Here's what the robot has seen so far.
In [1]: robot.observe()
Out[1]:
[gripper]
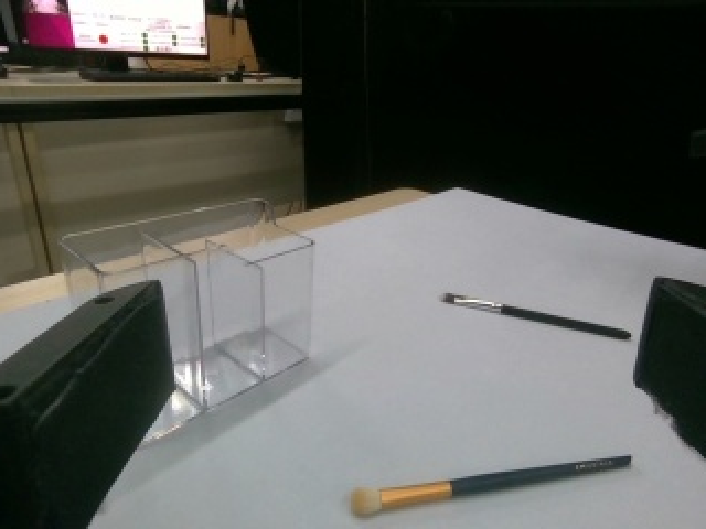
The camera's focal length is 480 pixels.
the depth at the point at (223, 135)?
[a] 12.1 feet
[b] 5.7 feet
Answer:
[b]
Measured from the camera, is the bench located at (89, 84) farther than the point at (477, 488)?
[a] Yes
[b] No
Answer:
[a]
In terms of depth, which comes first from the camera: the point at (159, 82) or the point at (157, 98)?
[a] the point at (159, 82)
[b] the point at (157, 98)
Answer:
[b]
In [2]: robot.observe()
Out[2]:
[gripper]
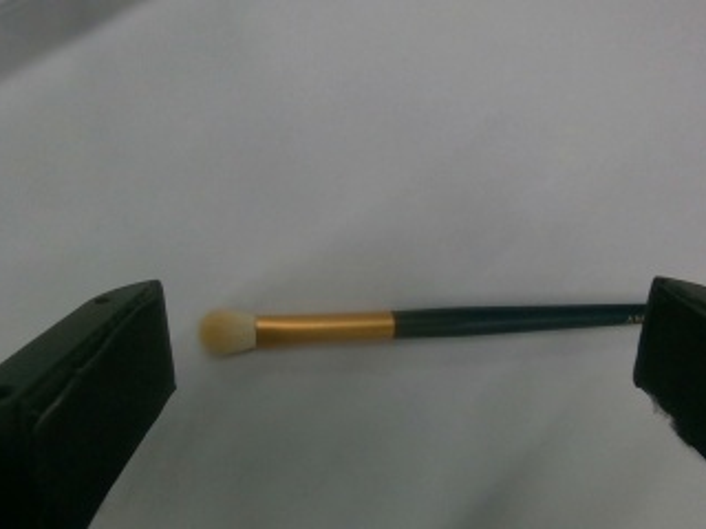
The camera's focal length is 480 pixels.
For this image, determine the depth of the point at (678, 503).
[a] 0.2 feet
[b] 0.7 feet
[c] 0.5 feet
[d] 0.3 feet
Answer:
[c]
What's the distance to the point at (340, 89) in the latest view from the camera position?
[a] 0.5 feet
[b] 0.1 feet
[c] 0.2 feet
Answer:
[a]
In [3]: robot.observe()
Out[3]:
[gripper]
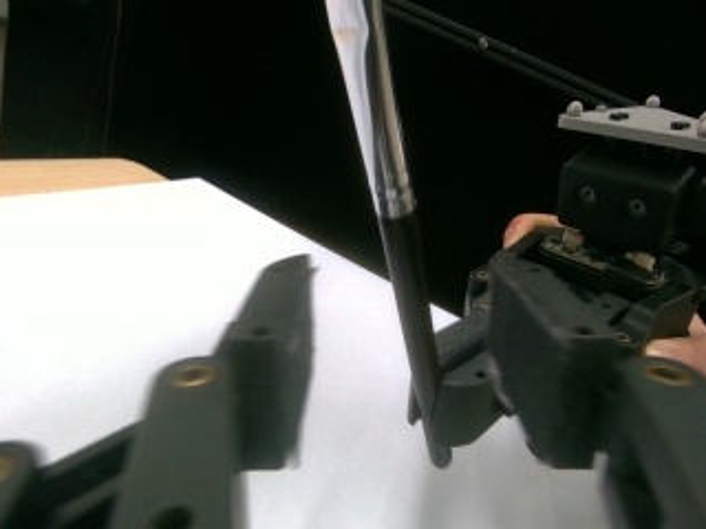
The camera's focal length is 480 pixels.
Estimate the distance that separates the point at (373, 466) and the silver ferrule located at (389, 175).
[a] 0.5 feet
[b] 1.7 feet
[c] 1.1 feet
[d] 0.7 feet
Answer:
[d]
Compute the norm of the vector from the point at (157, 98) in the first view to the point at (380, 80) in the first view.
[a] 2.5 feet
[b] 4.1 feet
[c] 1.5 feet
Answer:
[a]
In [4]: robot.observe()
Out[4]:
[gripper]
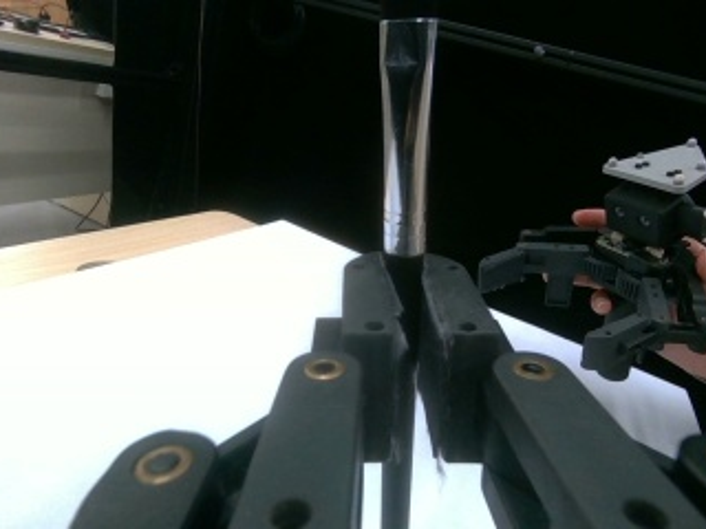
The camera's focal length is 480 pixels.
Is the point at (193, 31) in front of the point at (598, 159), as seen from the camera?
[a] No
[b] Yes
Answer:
[a]
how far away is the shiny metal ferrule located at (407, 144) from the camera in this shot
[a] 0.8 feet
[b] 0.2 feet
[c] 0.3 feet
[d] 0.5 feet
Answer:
[c]
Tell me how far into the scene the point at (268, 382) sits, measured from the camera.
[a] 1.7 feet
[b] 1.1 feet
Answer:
[b]
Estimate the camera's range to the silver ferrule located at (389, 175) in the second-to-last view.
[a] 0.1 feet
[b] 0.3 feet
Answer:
[b]
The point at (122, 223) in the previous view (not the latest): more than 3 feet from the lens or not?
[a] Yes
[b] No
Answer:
[b]
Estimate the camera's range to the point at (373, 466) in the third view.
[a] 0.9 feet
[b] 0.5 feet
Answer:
[a]
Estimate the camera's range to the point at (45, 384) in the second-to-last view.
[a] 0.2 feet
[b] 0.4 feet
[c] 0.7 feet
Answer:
[c]
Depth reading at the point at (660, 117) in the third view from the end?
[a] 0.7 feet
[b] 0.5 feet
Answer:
[b]
